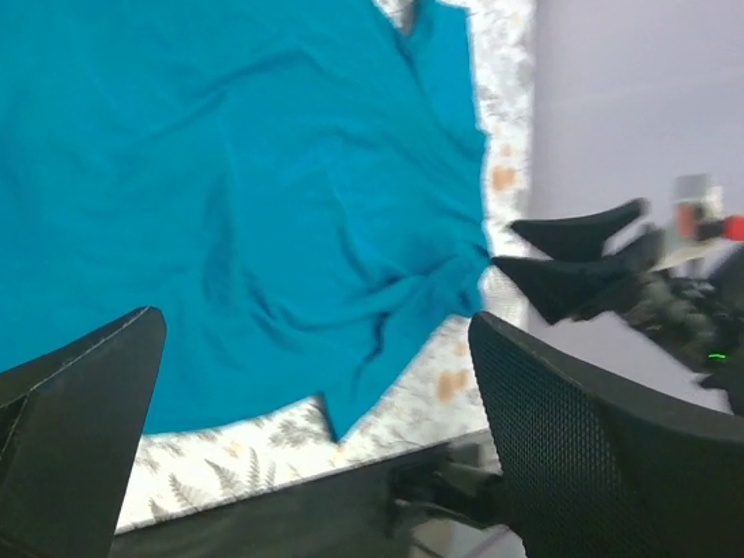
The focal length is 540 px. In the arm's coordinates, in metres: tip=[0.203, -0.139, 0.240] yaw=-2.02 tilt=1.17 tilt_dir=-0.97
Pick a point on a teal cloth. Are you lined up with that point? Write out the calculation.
Teal cloth: pixel (181, 121)
Spot straight below the gripper: (11, 299)
Error right in the image ≈ 0.103 m
Error up in the image ≈ 0.122 m
Image right, in the arm's axes = (cos(yaw), sin(yaw)) = (cos(-2.02), sin(-2.02)) = (-0.434, -0.901)
Image up, in the arm's axes = (-sin(yaw), cos(yaw)) = (0.901, -0.434)
Move = error right * image right + error up * image up = 0.103 * (-0.434, -0.901) + 0.122 * (0.901, -0.434) = (0.065, -0.146) m
Target = tip + move = (0.203, -0.139) + (0.065, -0.146) = (0.268, -0.285) m
Length of the move = sqrt(0.065^2 + (-0.146)^2) = 0.160 m
Lined up (within 0.02 m)? 0.160 >= 0.02, so no
